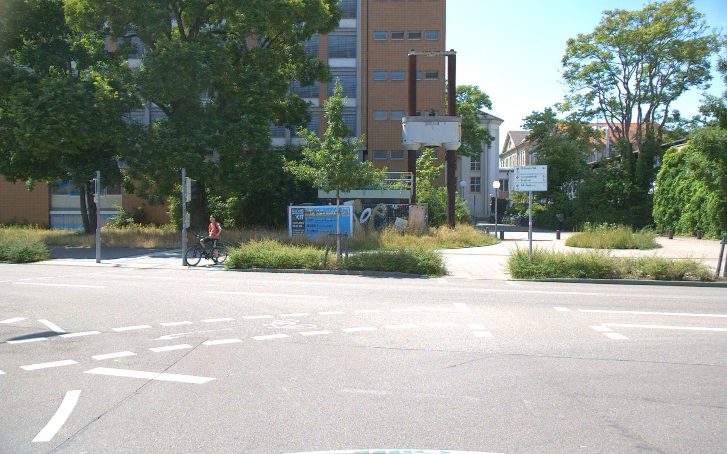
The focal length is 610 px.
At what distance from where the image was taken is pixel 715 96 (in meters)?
17.8

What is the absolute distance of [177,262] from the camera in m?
24.5

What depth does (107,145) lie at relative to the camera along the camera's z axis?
31143 mm

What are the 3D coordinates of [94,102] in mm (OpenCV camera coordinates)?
(-13366, -5590, 29679)

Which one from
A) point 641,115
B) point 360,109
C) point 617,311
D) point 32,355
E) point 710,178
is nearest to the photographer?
point 32,355

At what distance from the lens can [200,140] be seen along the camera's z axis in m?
31.0

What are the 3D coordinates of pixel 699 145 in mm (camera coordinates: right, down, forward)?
(9704, -2168, 17965)

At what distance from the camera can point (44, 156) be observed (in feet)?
97.7

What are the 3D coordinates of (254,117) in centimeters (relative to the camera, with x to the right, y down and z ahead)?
(-618, -539, 3280)

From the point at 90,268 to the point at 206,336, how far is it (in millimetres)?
15911

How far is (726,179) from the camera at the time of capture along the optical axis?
1730 centimetres

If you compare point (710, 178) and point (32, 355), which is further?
point (710, 178)

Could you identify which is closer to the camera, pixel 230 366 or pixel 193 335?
pixel 230 366

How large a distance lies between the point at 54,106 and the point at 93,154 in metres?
3.31

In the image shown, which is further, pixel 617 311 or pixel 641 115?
pixel 641 115

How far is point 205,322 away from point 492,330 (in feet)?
14.9

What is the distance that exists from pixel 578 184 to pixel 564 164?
393 cm

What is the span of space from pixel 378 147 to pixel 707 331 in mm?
49975

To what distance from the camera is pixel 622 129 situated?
49712mm

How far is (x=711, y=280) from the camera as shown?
1745cm

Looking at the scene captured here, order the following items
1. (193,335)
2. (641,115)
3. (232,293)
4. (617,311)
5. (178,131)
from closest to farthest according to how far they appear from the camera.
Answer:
(193,335)
(617,311)
(232,293)
(178,131)
(641,115)

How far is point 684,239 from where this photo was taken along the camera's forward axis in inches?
1333

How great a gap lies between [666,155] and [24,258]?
37.4 metres
